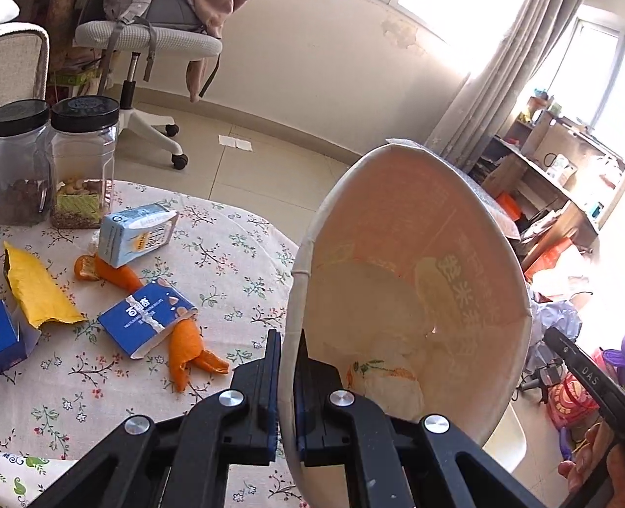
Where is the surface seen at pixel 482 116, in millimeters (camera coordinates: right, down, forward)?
(1033, -823, 1476)

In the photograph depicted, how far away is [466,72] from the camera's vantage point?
5.055ft

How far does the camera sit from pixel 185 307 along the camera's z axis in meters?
0.30

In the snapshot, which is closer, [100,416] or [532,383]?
[100,416]

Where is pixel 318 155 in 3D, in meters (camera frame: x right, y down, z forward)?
(0.043, -0.606, 1.790)

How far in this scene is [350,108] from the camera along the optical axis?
1690 millimetres

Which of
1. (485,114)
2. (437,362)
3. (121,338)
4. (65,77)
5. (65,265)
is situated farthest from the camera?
(485,114)

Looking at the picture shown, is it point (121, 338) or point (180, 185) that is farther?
point (180, 185)

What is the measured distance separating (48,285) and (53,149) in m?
0.17

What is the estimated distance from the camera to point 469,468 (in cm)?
5.0

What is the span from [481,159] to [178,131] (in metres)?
1.81

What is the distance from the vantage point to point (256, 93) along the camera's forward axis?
5.114ft

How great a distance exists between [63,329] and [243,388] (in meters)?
0.28

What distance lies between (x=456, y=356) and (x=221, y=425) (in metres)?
0.15

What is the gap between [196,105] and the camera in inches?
59.61

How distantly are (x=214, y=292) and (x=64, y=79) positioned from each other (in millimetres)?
1507

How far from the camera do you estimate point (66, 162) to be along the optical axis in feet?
0.86

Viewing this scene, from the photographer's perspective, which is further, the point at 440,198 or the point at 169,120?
the point at 169,120

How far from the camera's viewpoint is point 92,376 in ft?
0.69

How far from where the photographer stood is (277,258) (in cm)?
47.3

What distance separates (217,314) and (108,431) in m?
0.18

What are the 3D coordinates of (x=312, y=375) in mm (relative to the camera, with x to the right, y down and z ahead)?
(1, 37, 87)

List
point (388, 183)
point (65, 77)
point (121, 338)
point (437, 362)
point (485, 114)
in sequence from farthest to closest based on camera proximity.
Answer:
point (485, 114)
point (65, 77)
point (121, 338)
point (437, 362)
point (388, 183)
